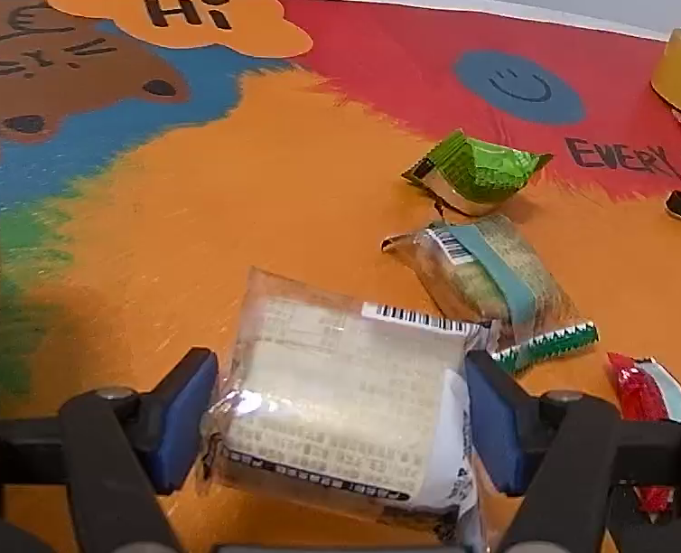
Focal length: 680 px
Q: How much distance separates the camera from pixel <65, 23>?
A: About 13.8in.
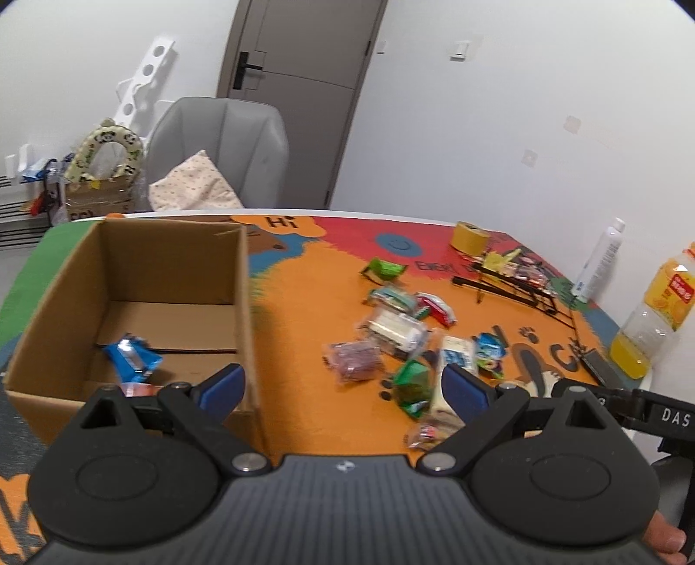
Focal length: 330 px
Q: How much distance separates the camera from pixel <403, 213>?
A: About 60.2in.
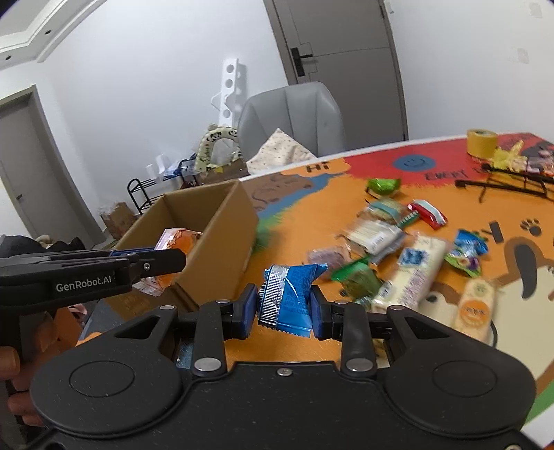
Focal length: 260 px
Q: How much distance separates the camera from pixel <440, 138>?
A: About 22.5in.
